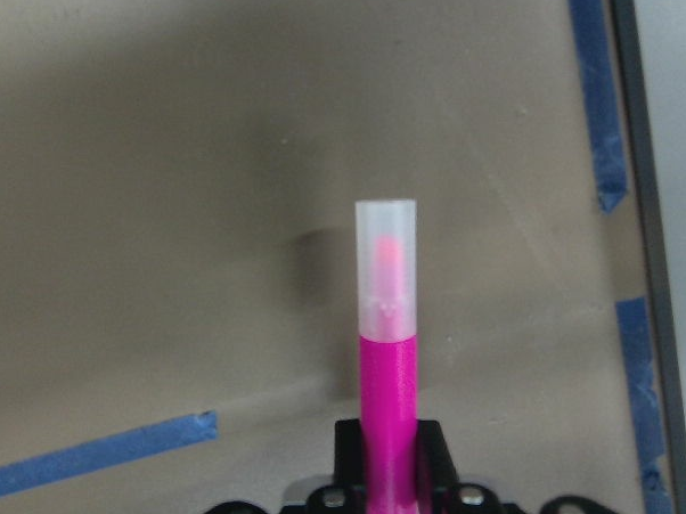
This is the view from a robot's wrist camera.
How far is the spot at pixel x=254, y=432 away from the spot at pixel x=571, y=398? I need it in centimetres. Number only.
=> 10.4
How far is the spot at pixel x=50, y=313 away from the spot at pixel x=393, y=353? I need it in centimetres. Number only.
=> 10.1
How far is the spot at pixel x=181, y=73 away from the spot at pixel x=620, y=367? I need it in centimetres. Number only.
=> 16.3
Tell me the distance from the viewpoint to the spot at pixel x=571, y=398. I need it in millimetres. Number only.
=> 174
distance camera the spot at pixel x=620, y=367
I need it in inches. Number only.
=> 6.8
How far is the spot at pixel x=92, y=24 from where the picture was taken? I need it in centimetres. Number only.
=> 14.2
